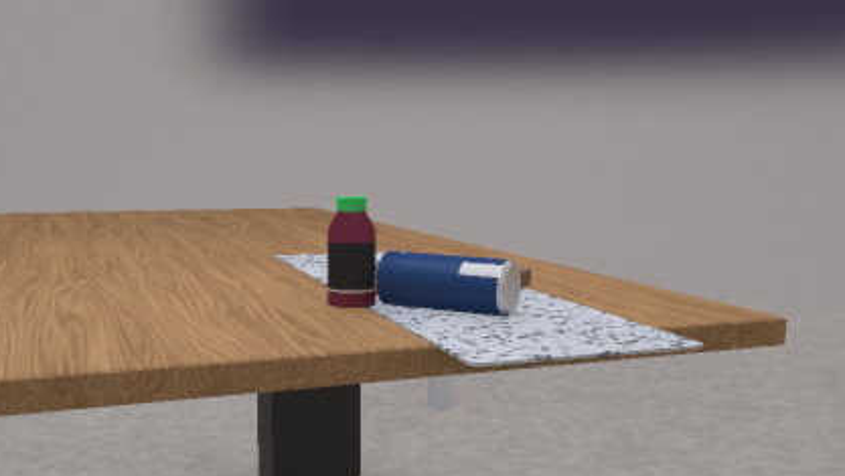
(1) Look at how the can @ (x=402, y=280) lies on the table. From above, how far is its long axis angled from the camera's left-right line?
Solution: 27°
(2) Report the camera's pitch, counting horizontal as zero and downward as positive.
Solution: 6°
